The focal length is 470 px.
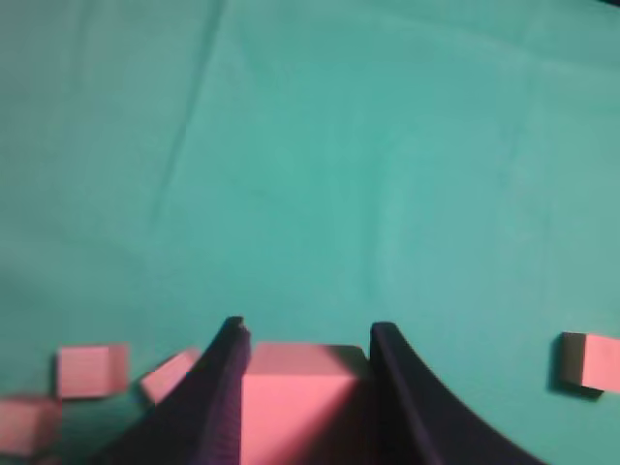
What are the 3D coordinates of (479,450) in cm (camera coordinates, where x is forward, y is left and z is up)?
(6.8, -2.4, -3.3)

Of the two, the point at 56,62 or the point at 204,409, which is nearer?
the point at 204,409

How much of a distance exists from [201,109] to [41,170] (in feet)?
0.41

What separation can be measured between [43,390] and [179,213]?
0.477ft

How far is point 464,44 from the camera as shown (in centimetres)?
35.0

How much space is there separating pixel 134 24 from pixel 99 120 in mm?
80

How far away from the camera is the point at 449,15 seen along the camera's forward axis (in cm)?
35.5

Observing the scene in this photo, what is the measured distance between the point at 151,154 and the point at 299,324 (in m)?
0.16

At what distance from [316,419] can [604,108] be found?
33.5 cm

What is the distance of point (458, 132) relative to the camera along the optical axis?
0.34 m

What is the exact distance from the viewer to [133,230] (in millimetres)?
336

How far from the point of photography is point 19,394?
1.034 ft

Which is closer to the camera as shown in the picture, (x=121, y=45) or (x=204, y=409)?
(x=204, y=409)

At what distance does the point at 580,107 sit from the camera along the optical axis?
0.34m

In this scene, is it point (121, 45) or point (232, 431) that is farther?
point (121, 45)

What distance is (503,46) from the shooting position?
348mm

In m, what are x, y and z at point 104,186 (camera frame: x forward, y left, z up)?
(0.344, 0.150, 0.021)

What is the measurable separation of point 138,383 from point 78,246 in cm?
10.4

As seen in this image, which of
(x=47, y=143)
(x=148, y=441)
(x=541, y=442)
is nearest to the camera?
(x=148, y=441)

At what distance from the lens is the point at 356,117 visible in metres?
0.34

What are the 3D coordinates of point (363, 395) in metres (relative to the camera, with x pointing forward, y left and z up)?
(0.101, -0.011, -0.038)

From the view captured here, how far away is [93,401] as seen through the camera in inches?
11.98

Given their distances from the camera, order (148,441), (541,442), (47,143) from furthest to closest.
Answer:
1. (47,143)
2. (541,442)
3. (148,441)
